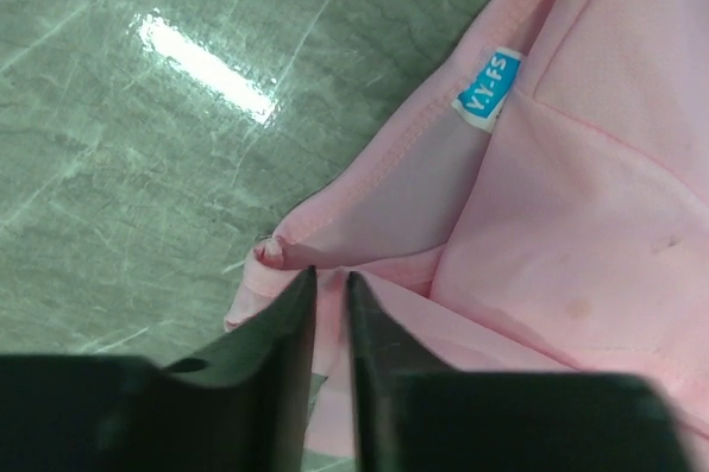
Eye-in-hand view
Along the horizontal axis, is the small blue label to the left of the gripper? No
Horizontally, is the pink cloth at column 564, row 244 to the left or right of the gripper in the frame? Right
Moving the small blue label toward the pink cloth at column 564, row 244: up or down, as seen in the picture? Down
